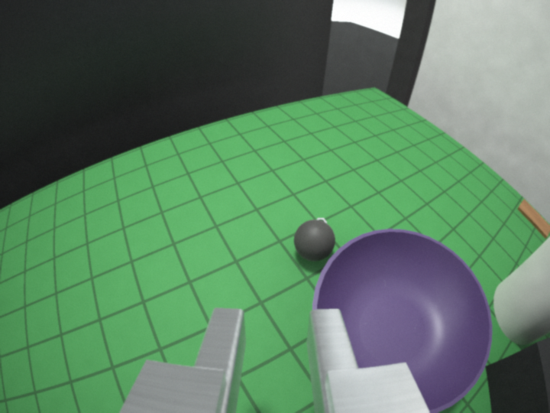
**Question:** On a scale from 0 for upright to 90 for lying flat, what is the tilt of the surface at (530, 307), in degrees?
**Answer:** 0

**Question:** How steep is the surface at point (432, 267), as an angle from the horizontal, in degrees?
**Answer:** 53

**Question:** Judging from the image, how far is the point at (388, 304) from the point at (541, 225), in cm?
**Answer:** 29.6

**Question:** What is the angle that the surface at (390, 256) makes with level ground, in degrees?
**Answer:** 50

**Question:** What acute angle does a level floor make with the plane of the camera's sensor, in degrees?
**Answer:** 42

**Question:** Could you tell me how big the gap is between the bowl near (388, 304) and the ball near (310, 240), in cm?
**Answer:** 1.6

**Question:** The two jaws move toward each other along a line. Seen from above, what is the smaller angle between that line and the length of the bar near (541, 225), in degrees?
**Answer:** 59

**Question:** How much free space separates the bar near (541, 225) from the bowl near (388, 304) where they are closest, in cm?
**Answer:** 21.8

